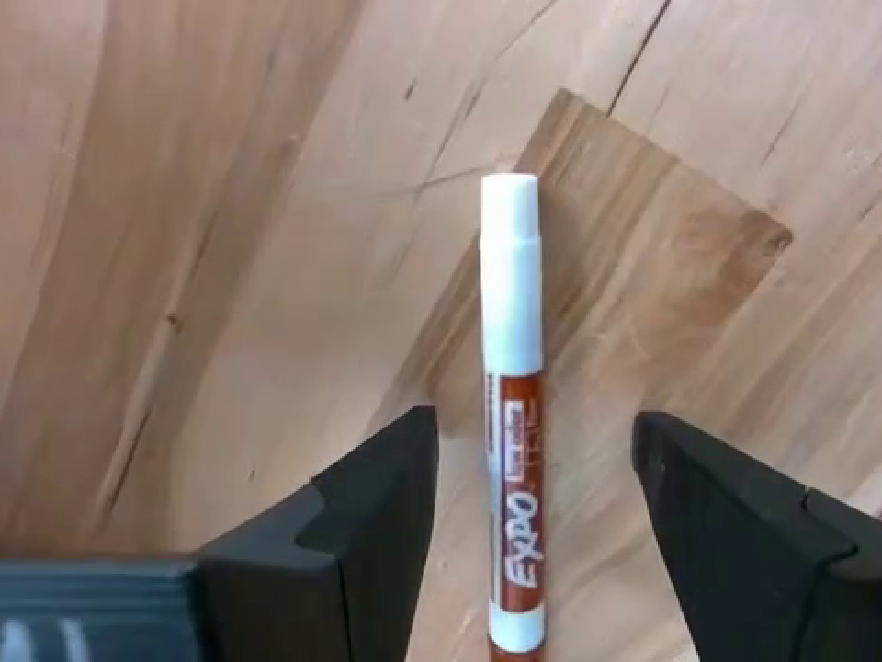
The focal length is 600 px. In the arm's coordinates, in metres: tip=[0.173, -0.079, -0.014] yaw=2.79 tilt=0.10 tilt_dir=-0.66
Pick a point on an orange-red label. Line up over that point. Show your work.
Orange-red label: at (522, 479)
Spot straight below the gripper: (553, 442)
Error right in the picture ≈ -0.005 m
Error up in the picture ≈ -0.002 m
Picture right, in the arm's axes = (cos(yaw), sin(yaw)) = (cos(2.79), sin(2.79)) = (-0.939, 0.344)
Picture up, in the arm's axes = (-sin(yaw), cos(yaw)) = (-0.344, -0.939)
Move = error right * picture right + error up * picture up = -0.005 * (-0.939, 0.344) + (-0.002) * (-0.344, -0.939) = (0.005, 0.000) m
New position = tip + move = (0.173, -0.079) + (0.005, 0.000) = (0.178, -0.079) m
Distance to move = sqrt(0.005^2 + 0.000^2) = 0.005 m
Lined up already (within 0.02 m)? 0.005 < 0.02, so yes
